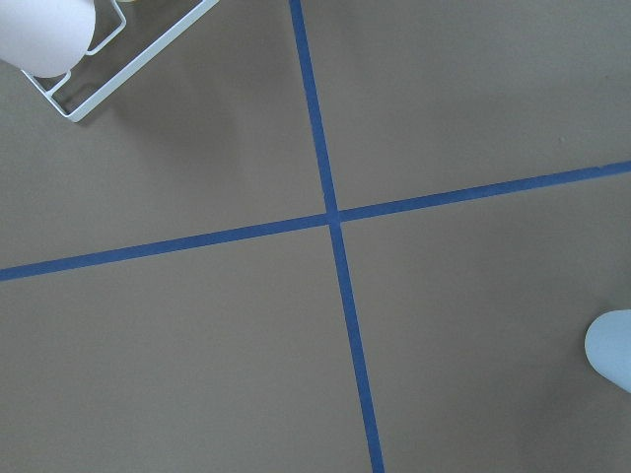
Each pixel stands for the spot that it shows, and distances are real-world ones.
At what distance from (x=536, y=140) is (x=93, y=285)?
0.40 meters

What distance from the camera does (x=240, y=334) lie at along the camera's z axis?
0.39 metres

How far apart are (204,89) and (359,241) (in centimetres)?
18.8

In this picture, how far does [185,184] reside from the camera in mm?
394

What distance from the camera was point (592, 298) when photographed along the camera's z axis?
390mm

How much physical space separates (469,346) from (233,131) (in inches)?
10.74

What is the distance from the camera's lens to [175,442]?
384 millimetres

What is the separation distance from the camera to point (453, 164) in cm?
39.5

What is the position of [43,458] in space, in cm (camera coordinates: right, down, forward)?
(-22.9, 18.5, 38.4)

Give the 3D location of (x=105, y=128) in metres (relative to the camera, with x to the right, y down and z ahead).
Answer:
(-0.182, -0.096, 0.396)

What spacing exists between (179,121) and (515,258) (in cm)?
31.1

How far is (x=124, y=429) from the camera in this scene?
1.262 ft

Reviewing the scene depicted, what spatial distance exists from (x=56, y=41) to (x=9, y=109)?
14.2 centimetres

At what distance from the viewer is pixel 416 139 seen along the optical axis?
396 mm

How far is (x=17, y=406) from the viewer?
385 millimetres

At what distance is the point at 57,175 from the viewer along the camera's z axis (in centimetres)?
39.4

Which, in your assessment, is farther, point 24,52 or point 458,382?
point 458,382

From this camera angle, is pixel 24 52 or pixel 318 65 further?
pixel 318 65

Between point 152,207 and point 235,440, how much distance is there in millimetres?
210

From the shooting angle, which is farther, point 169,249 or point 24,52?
point 169,249

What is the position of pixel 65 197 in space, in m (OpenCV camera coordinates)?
(-0.215, -0.036, 0.393)
